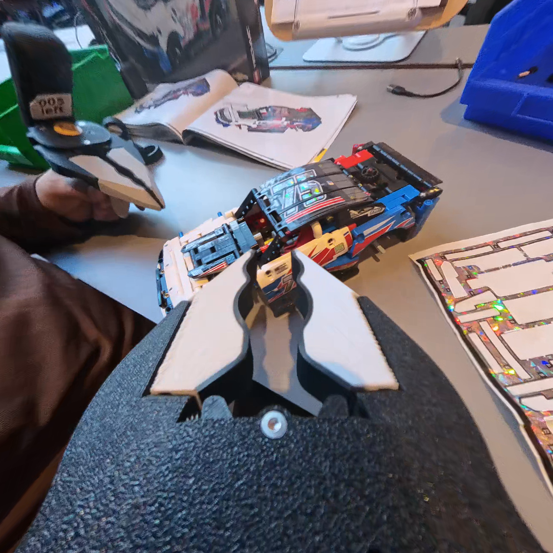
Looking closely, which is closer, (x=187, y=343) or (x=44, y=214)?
(x=187, y=343)

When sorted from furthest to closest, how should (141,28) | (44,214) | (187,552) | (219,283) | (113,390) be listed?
(141,28), (44,214), (219,283), (113,390), (187,552)

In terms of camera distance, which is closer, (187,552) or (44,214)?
(187,552)

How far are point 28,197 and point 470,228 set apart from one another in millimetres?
530

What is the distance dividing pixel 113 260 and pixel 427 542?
37.9 centimetres

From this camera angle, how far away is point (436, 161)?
11.75 inches

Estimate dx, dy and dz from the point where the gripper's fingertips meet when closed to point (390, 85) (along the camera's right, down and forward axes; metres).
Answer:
(0.194, -0.310, 0.241)

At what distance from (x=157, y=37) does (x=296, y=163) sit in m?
0.490

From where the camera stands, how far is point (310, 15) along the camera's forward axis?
41.4cm

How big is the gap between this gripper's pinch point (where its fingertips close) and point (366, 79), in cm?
48.2

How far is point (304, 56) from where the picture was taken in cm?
52.3

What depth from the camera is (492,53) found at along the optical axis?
28.3cm

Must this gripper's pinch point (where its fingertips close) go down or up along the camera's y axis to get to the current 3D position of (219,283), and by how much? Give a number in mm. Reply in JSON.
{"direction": "down", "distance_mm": 17}

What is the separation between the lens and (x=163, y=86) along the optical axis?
57.3cm

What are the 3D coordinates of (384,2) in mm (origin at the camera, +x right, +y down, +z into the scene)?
(172, -439, 371)

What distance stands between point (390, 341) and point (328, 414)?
3.5 cm

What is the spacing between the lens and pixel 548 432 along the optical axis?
149 millimetres

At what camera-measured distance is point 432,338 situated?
19.8 cm

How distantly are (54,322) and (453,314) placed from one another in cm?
36.8

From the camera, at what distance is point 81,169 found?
244mm

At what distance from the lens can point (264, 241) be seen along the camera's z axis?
0.241m

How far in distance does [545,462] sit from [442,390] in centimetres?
17.3

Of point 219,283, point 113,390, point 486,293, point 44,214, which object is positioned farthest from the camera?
point 44,214

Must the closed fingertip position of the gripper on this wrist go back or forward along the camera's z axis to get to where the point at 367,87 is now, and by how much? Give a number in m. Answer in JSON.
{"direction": "forward", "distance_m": 0.266}

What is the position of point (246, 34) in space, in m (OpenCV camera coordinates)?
(-0.056, -0.444, 0.426)

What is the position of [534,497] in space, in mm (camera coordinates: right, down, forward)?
(159, 136, 143)
